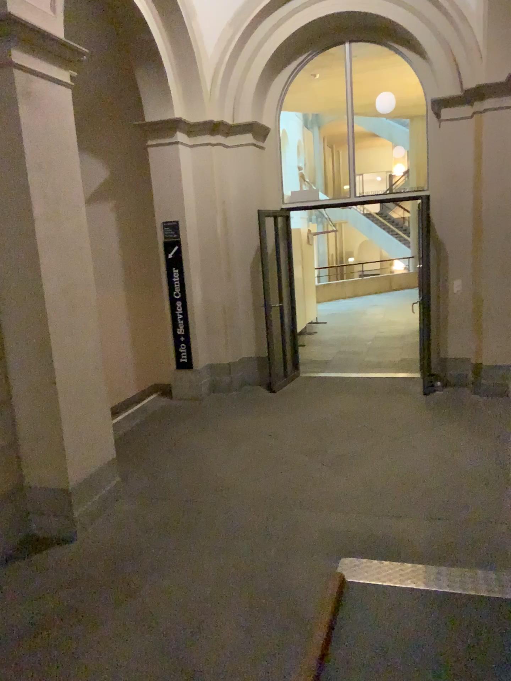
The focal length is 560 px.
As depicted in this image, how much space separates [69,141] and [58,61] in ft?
1.60

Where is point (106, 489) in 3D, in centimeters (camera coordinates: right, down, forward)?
(-110, 111, 414)

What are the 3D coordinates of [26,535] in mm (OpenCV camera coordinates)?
(-1464, 1250, 3598)

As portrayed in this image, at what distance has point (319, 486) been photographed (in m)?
4.13

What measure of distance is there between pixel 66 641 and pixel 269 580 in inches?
41.3

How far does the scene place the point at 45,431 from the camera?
3637mm

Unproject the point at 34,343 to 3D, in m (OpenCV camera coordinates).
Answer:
(-1.38, 0.03, 3.52)

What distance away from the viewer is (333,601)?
2568 mm

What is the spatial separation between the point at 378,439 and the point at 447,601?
224cm

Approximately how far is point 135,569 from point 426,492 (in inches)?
78.8

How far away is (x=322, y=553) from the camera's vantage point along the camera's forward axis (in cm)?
328

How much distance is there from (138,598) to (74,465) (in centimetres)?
106

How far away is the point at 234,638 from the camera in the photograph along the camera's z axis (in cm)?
264

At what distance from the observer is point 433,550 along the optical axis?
126 inches

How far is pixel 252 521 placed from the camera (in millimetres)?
3697

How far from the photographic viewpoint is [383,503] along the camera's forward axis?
3.81 m

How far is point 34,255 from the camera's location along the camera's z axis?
3.43m

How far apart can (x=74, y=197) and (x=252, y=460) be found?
246 cm
